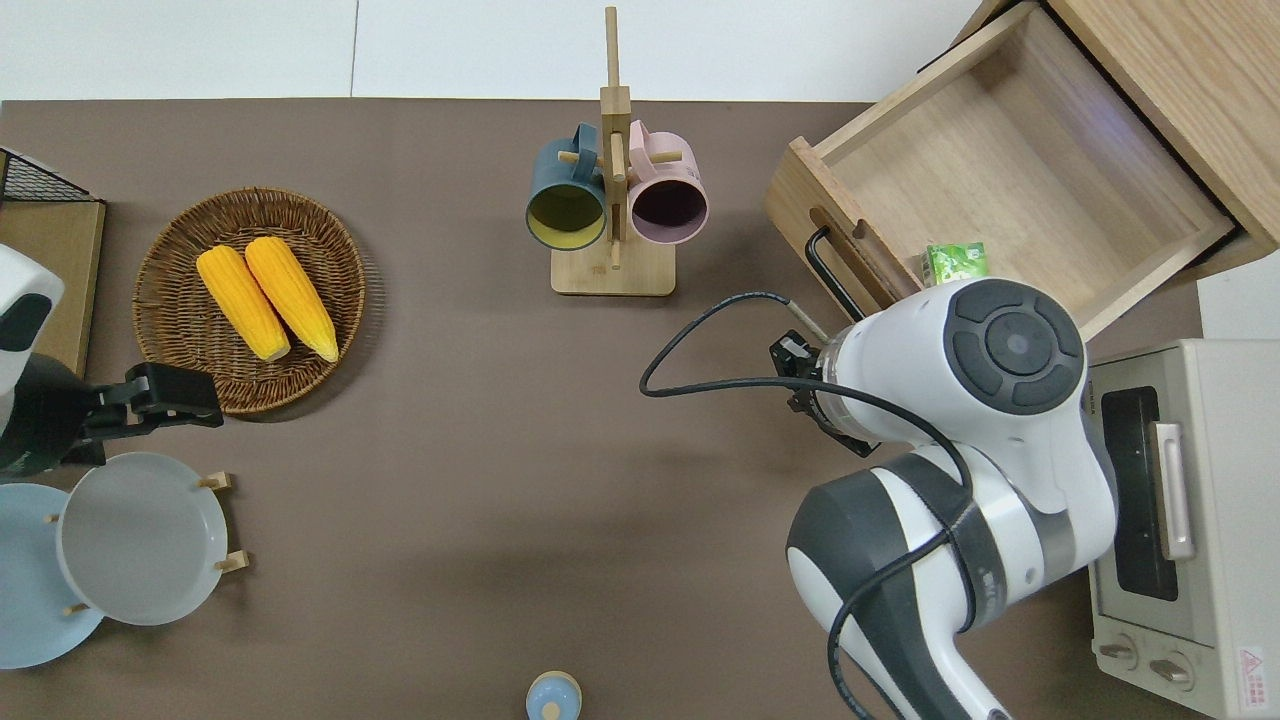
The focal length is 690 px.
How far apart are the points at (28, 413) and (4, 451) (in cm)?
2.2
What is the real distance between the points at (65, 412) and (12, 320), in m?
0.073
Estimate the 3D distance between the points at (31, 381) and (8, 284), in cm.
6.2
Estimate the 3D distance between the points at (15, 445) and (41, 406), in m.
0.023
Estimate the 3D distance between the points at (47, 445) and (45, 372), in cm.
4.1
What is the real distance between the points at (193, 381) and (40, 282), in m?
0.133
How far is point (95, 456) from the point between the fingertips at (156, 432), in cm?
4.3
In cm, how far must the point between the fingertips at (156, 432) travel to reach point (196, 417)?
7.0
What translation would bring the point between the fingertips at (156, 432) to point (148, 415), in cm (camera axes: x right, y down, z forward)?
3.9, -1.8, -6.4
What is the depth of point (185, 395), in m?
0.449
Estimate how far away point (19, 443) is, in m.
0.369
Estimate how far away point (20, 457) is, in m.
0.376
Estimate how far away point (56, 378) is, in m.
0.393
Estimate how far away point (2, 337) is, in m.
0.338
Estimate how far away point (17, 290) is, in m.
0.341
